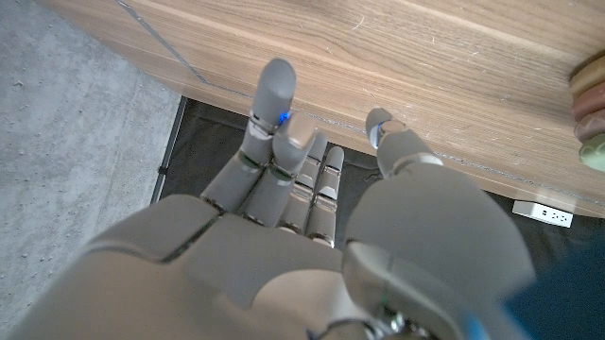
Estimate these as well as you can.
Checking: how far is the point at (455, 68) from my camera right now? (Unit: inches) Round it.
About 9 inches from the camera.
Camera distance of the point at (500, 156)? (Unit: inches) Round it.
Somewhere near 16 inches.
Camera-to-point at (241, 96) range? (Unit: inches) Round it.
The camera is 22 inches from the point at (241, 96).
